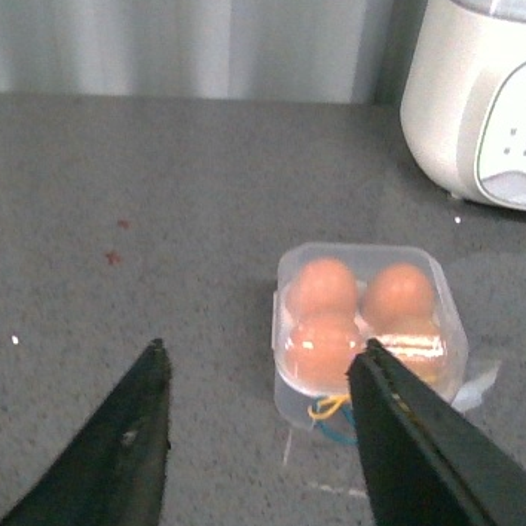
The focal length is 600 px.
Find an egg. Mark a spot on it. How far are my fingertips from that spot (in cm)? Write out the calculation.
Where the fingertips would meet: pixel (254, 361), depth ≈ 10.2 cm
Egg: pixel (400, 293), depth ≈ 34.3 cm
Forward = object depth - fingertip depth = 34.3 - 10.2 = 24.1 cm
Right of the fingertips ≈ 10.5 cm
Down from the fingertips ≈ 1.2 cm
Distance = √(forward² + right² + down²) = √(24.1² + 10.5² + 1.2²) = 26.3 cm
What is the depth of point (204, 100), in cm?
73.8
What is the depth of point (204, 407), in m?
0.340
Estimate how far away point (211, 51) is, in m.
0.708
